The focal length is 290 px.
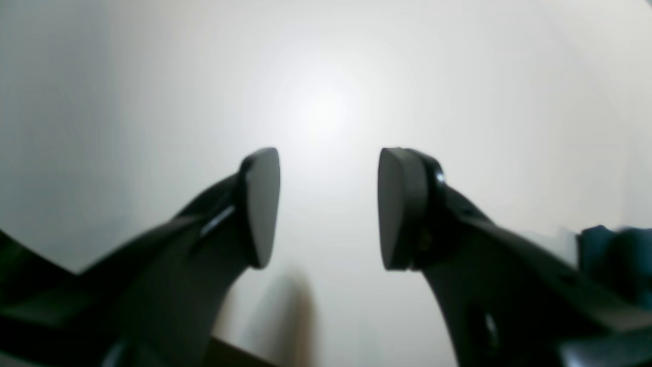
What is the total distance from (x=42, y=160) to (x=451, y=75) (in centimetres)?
32.1

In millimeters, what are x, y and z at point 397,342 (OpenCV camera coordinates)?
(46, 102, 181)

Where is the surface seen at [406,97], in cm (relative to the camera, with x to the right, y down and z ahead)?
(7.1, -7.6, 25.1)

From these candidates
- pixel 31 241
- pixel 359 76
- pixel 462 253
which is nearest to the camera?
pixel 462 253

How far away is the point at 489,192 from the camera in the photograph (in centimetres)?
23.5

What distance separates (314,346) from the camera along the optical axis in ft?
0.565

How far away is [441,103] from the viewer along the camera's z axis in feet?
0.840

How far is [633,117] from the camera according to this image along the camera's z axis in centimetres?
30.5

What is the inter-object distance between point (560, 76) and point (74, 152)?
0.438 metres

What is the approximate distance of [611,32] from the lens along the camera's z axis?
1.139 ft

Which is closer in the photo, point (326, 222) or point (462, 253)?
point (462, 253)

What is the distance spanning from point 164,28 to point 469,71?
0.893ft

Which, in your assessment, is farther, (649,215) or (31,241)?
(649,215)

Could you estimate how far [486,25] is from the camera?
0.988ft

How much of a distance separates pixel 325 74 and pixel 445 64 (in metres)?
0.122

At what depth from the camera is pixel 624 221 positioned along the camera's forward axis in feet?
0.830

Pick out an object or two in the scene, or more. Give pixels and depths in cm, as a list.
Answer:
- shirt [616,256]: 21.4 cm

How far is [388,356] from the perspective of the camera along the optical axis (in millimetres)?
178
